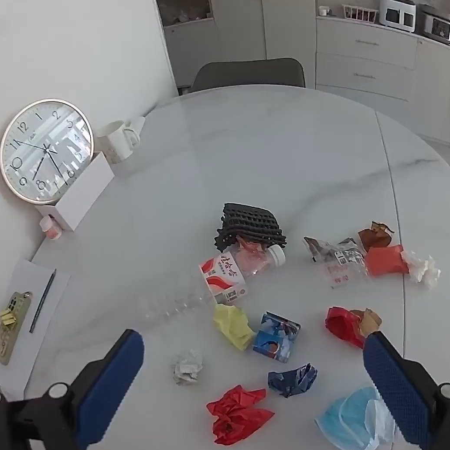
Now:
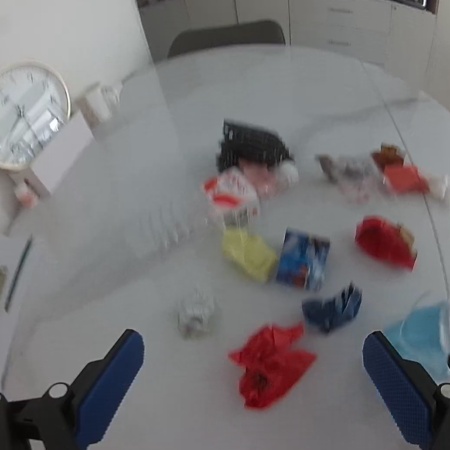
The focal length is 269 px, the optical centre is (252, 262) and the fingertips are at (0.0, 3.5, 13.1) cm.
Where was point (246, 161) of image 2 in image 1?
[242, 239]
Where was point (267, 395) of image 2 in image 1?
[232, 439]
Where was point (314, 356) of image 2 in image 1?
[272, 414]
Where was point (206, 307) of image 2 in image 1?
[196, 365]
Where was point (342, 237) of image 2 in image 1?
[315, 317]
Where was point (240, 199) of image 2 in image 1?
[230, 282]
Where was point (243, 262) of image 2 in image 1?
[228, 333]
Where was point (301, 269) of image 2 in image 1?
[270, 347]
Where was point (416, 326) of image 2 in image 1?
[354, 405]
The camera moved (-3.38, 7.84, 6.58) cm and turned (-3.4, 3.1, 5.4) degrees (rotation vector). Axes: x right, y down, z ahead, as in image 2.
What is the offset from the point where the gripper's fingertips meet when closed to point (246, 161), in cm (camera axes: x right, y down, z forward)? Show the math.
Same point in image 1: (242, 239)
Lens distortion: too large to triangulate
Estimated depth ≈ 33.7 cm
Right of the camera ≈ -0.8 cm
Down from the camera ≈ -13.2 cm
From the fingertips = (right, down, depth) - fingertips = (-0.8, -13.2, 33.7) - (0.0, 3.5, 13.1) = (-0.8, -16.7, 20.6) cm
If I closed now, would that point be between the fingertips? no
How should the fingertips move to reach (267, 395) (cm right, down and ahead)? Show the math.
Same point in image 1: (232, 439)
Lens distortion: too large to triangulate
Estimated depth ≈ 21.8 cm
Right of the camera ≈ 1.4 cm
Down from the camera ≈ 11.9 cm
From the fingertips = (right, down, depth) - fingertips = (1.4, 11.9, 21.8) - (0.0, 3.5, 13.1) = (1.4, 8.4, 8.7) cm
If I closed now, would that point be between the fingertips? no
